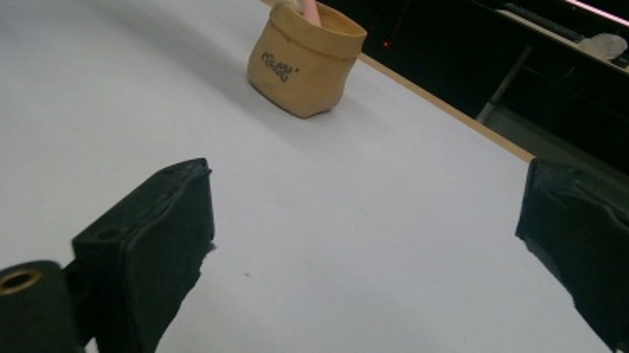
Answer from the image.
- will need to grip the tan pot, how wide is it
(Unit: inches) Number only.
= 3.0
- How far back from the lens is the tan pot? (Unit: inches) Number only.
= 10.9
